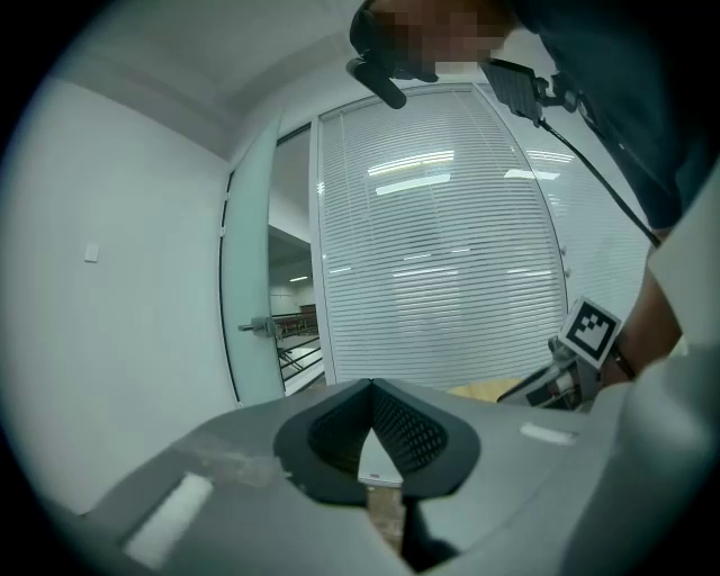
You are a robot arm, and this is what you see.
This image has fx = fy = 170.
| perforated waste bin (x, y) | not found |
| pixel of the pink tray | not found |
